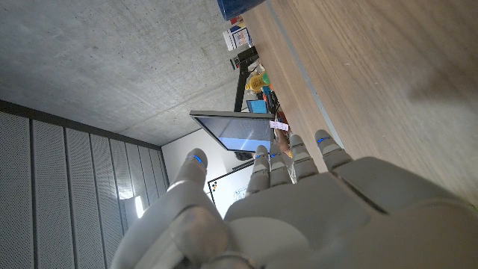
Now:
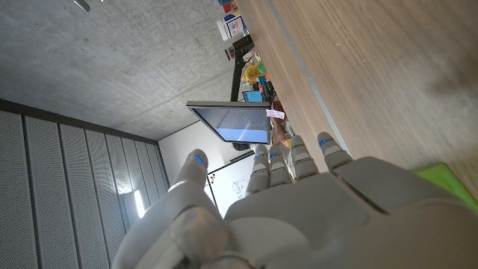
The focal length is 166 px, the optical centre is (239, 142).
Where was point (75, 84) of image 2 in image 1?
[82, 90]
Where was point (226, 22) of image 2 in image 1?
[232, 33]
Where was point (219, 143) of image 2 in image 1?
[222, 151]
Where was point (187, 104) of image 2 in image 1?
[191, 113]
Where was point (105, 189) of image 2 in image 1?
[106, 192]
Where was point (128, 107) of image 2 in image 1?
[133, 113]
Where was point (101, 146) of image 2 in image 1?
[104, 150]
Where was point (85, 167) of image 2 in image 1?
[88, 171]
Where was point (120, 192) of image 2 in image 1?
[121, 196]
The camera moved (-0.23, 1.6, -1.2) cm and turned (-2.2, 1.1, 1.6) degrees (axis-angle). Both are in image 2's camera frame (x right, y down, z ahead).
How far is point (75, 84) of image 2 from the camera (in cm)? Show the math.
In image 1: (82, 90)
Lens distortion: small
Without the rotation = (82, 90) rotated by (2.2, -1.1, -1.6) degrees = (72, 86)
Parallax in x = 72 - 75 = -3 px, too small to triangulate
Depth by eye ≈ 122.0 cm
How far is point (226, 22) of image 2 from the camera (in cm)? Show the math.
In image 1: (232, 33)
Lens distortion: small, but non-square pixels can throw off triangulation
Depth by eye ≈ 98.9 cm
